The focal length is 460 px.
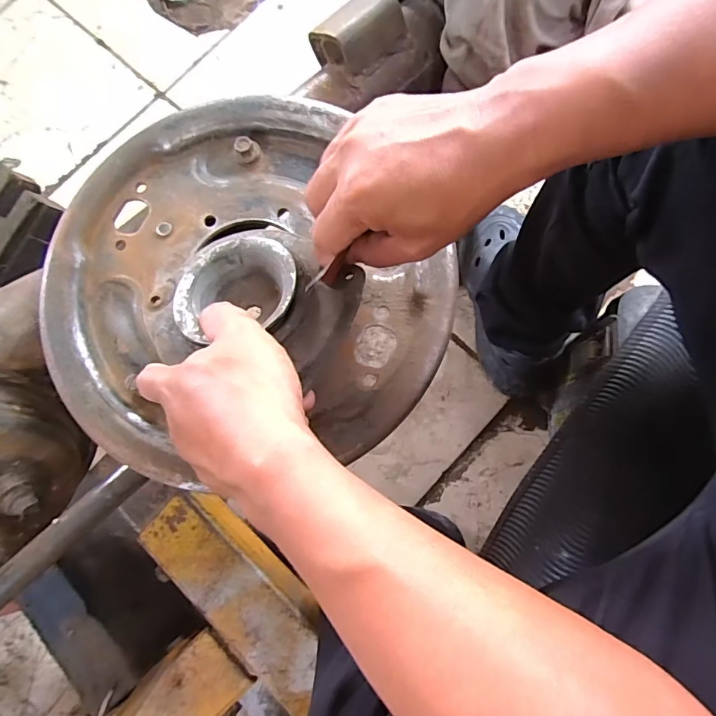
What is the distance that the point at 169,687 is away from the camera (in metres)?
0.447

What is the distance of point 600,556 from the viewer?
1.284 ft

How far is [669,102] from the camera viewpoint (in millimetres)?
200

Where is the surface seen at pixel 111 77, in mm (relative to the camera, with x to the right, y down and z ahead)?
(-431, -490, 806)

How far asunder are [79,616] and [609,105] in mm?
609

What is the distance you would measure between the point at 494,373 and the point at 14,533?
54.6cm

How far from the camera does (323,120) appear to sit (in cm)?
35.7

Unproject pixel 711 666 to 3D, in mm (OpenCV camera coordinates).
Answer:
(160, 140, 209)

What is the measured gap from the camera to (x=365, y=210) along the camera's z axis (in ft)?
0.758

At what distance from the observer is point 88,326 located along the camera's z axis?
33.7 centimetres

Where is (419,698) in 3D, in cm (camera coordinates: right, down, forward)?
(2.1, 11.3, 15.3)

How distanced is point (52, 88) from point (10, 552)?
2.608 feet

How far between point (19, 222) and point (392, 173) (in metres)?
0.487

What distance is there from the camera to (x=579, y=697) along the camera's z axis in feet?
0.459

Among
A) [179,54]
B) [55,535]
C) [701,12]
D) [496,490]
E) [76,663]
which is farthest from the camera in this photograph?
[179,54]

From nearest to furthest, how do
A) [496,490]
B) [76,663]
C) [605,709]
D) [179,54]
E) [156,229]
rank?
[605,709]
[156,229]
[76,663]
[496,490]
[179,54]

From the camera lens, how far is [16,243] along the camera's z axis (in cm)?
51.5

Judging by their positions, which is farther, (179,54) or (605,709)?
(179,54)

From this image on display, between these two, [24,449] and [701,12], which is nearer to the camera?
[701,12]

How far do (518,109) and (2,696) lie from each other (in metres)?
0.846

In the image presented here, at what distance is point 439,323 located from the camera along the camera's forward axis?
0.319 meters

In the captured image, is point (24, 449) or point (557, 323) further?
point (557, 323)

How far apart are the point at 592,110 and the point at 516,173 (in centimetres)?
3.8
